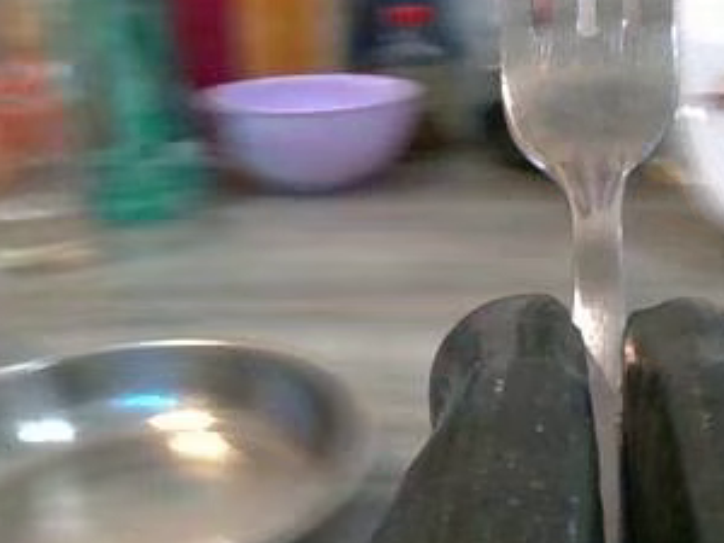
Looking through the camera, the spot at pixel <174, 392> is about 13.8 in away.
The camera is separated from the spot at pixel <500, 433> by 2.7 in.
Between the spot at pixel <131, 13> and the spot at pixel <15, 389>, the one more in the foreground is the spot at pixel <15, 389>.
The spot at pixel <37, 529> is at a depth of 12.2 in.
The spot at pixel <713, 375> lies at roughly 2.9 in from the camera.
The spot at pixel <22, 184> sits 21.9 in from the camera.
